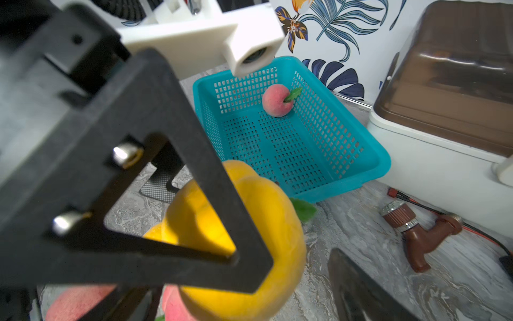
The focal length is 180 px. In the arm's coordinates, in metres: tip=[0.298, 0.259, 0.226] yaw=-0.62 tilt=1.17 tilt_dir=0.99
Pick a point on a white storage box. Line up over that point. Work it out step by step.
White storage box: pixel (430, 172)
Going straight down, the gripper lands at: (261, 298)
Gap right in the image ≈ 0.248 m
Gap up in the image ≈ 0.130 m
Image right, in the arm's axes = (cos(yaw), sin(yaw)) = (cos(-0.62), sin(-0.62)) = (0.814, -0.581)
Image up, in the arm's axes = (-sin(yaw), cos(yaw)) = (0.581, 0.814)
Move = gap right × image right + gap up × image up = 0.248 × (0.814, -0.581) + 0.130 × (0.581, 0.814) = (0.277, -0.038) m
Goal = tip + move = (0.298, 0.259) + (0.277, -0.038) = (0.575, 0.221) m
Distance to move = √(0.277² + (-0.038)²) = 0.280 m
Lined up before the move (within 0.02 m)? 0.280 ≥ 0.02, so no
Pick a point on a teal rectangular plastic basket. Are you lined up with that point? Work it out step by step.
Teal rectangular plastic basket: pixel (374, 166)
Going straight down, the gripper lands at: (261, 298)
Gap right in the image ≈ 0.167 m
Gap up in the image ≈ 0.133 m
Image right, in the arm's axes = (cos(yaw), sin(yaw)) = (cos(-0.62), sin(-0.62)) = (0.814, -0.581)
Image up, in the arm's axes = (-sin(yaw), cos(yaw)) = (0.581, 0.814)
Move = gap right × image right + gap up × image up = 0.167 × (0.814, -0.581) + 0.133 × (0.581, 0.814) = (0.213, 0.011) m
Goal = tip + move = (0.298, 0.259) + (0.213, 0.011) = (0.511, 0.270) m
Distance to move = √(0.213² + 0.011²) = 0.213 m
Lined up (within 0.02 m)? 0.213 ≥ 0.02, so no
